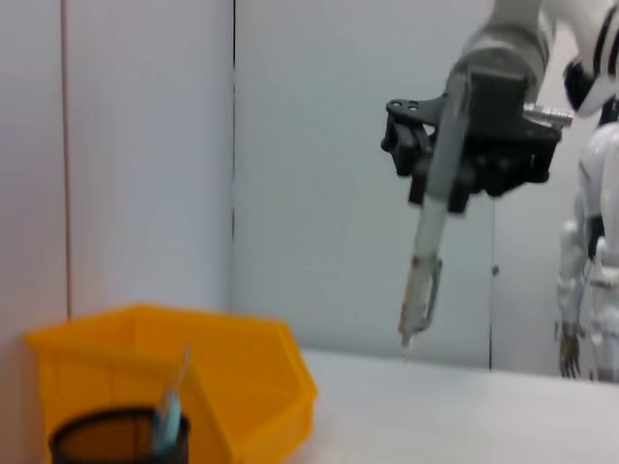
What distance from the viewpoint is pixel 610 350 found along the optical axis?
1.712 meters

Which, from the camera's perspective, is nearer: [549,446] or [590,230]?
[549,446]

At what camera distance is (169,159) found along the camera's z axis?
2.410 ft

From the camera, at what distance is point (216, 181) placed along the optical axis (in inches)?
34.30

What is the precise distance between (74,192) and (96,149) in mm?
54

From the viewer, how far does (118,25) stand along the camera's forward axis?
0.617 m

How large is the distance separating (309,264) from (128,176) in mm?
339

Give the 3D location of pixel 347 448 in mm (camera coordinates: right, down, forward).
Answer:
(43, 204, 565)

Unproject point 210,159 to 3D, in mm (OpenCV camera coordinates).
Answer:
(-133, -108, 849)

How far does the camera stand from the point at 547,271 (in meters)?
2.332

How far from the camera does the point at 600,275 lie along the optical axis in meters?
1.722

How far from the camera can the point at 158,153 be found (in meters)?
0.708

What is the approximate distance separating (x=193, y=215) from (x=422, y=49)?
0.389m

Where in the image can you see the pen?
(426, 253)

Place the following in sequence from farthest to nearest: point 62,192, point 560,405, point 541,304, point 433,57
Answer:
point 541,304 → point 433,57 → point 560,405 → point 62,192

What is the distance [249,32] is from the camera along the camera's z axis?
904 mm

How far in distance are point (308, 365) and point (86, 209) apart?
376 mm

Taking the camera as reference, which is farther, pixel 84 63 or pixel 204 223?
pixel 204 223
